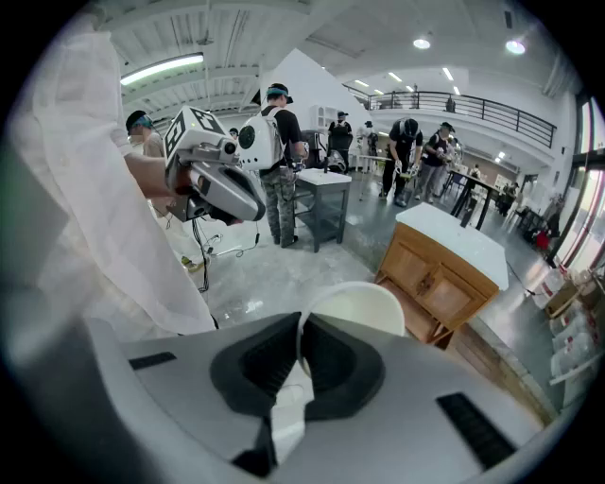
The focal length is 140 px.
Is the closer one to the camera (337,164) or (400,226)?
(400,226)

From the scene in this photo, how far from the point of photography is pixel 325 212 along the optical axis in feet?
4.884

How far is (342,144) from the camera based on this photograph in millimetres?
2248

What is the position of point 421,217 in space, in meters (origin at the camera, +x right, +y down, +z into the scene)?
(0.631, -0.130, 0.638)

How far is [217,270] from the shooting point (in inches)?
54.07

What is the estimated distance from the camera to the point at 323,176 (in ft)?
4.368

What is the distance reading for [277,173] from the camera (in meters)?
1.204

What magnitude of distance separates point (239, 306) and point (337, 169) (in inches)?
94.15

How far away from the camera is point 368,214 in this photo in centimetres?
176.7

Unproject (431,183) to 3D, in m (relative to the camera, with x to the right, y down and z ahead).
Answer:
(2.515, -1.148, 2.144)

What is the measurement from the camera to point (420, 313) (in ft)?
2.646

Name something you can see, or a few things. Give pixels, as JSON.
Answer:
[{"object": "cup", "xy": [357, 306]}]

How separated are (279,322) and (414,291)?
0.881 m

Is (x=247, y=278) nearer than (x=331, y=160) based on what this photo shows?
Yes

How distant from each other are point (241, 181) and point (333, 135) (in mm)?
2942

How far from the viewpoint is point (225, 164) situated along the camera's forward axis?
16.4 centimetres

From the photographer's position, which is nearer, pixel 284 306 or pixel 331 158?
pixel 284 306

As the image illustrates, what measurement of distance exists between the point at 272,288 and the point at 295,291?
20.6cm
